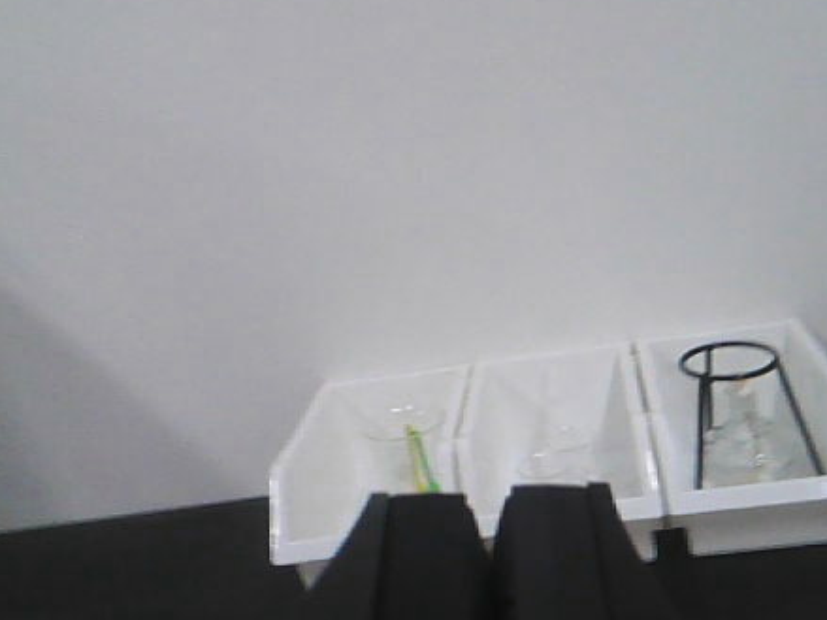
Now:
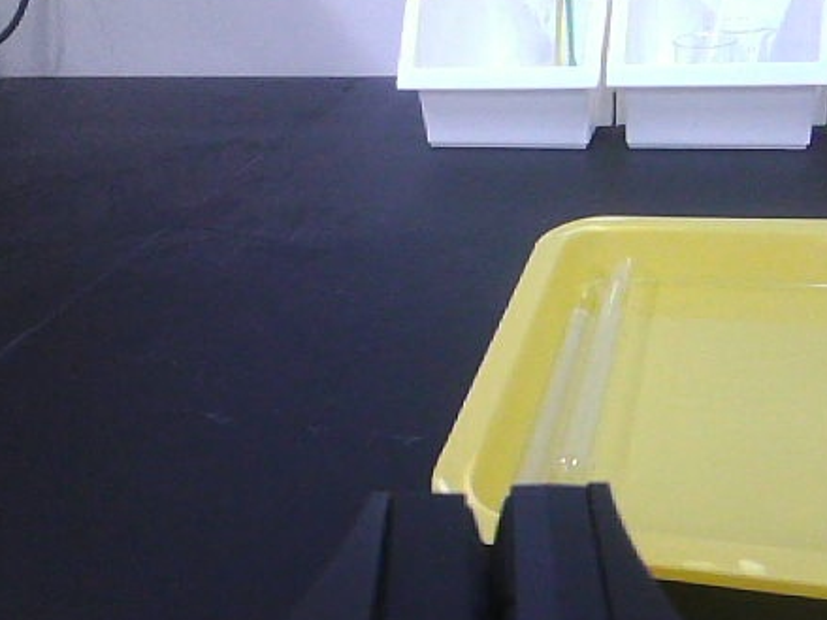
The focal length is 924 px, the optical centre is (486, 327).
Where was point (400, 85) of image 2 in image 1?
[276, 561]
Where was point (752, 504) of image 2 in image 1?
out of view
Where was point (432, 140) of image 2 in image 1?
hidden
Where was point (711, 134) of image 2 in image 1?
hidden
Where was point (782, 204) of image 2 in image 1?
out of view
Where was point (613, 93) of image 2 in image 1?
hidden
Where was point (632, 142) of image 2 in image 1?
hidden
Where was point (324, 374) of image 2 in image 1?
out of view
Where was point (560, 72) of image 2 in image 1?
hidden
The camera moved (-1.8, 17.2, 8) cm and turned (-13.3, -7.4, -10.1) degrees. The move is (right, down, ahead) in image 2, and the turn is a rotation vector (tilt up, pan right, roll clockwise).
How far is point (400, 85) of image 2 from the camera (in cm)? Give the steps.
In image 1: (276, 561)
Lens distortion: small
Without the rotation = (276, 561) rotated by (13.3, 7.4, 10.1) degrees = (385, 312)
Parallax in y = 312 - 85 = 227 px
Pixels from centre = 312 - 327 = -15 px
Depth = (focal length · move down - pixels from centre · move ahead) / parallax = (924 · 17.2 - (-15) · 8) / 227 = (15892.8 - (-120)) / 227 = 16012.8 / 227 = 70.5 cm
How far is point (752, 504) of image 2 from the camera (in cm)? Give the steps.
In image 1: out of view, so can't triangulate
Depth by eye ≈ 35.3 cm
